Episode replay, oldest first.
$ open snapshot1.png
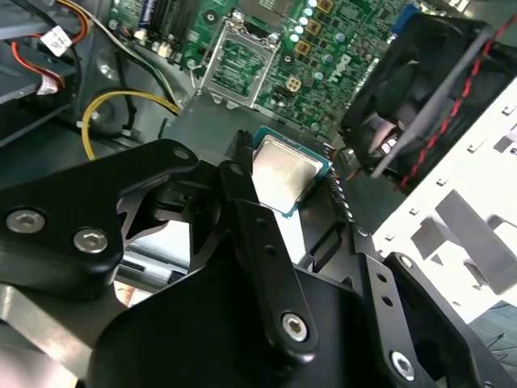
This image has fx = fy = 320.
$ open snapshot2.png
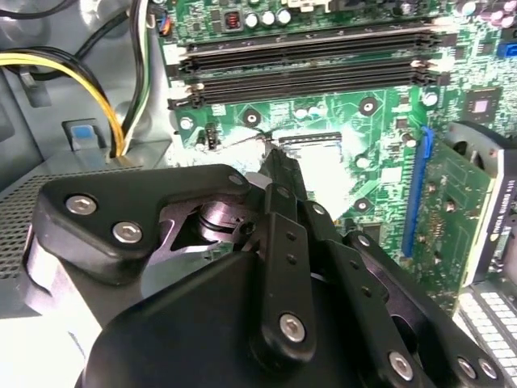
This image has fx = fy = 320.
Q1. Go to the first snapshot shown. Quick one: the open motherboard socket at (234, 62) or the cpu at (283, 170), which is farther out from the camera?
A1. Looks like the open motherboard socket.

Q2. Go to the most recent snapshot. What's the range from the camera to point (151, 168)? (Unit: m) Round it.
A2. That's 0.19m.

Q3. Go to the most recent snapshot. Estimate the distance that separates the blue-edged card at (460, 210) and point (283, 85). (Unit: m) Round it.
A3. It comes to 0.12m.

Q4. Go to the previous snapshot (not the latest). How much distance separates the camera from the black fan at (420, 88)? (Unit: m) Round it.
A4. That's 0.19m.

